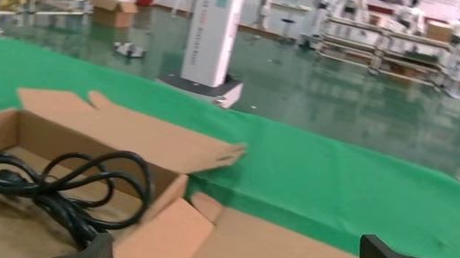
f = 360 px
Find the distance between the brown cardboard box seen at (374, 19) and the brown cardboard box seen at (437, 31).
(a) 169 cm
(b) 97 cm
b
